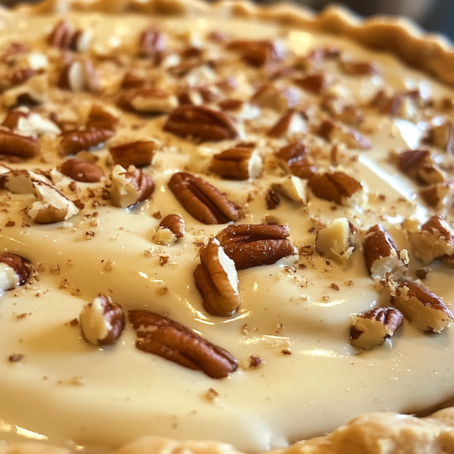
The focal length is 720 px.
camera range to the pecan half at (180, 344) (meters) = 0.179
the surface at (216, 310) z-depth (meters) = 0.186
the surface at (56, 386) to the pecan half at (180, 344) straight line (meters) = 0.031
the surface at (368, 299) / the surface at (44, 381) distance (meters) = 0.089
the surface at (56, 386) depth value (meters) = 0.171
